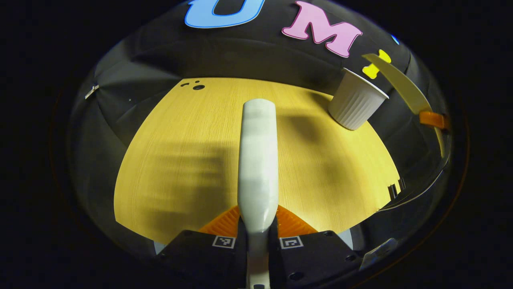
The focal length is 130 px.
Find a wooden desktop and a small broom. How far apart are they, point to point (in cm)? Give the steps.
Wooden desktop: at (180, 160), depth ≈ 25.5 cm
Small broom: at (257, 160), depth ≈ 11.7 cm
Offset in the image plane ≈ 17.5 cm
Depth offset = 25.5 − 11.7 = 13.8 cm
Distance = √(offset in the image plane² + depth offset²) = √(17.5² + 13.8²) = 22.3 cm
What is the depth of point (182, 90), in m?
0.45
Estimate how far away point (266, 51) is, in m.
0.41
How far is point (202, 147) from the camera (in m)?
0.28
